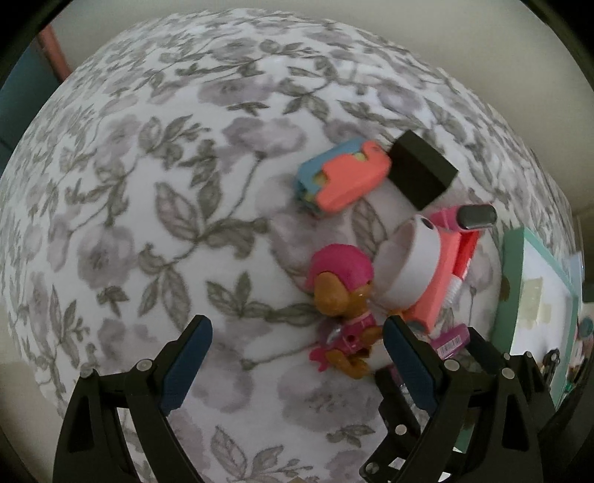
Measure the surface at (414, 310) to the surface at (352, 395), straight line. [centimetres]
7.3 centimetres
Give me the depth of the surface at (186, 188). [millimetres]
149 millimetres
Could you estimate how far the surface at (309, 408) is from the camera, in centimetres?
12.7 centimetres
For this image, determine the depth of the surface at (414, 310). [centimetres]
11.2 centimetres
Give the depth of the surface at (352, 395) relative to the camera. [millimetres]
131 millimetres
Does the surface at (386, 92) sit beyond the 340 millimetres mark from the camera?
No
